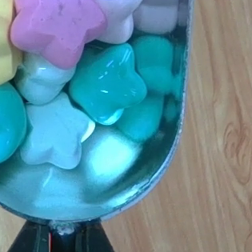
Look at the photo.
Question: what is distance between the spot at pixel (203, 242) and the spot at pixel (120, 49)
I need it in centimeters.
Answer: 27.7 cm

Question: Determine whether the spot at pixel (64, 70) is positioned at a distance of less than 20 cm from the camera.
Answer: Yes

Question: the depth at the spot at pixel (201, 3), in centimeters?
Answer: 31.7 cm

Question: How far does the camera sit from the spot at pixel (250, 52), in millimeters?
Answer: 338 mm

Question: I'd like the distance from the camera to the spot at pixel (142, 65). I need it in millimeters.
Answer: 113 mm

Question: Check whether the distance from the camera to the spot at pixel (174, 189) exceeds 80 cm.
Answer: No

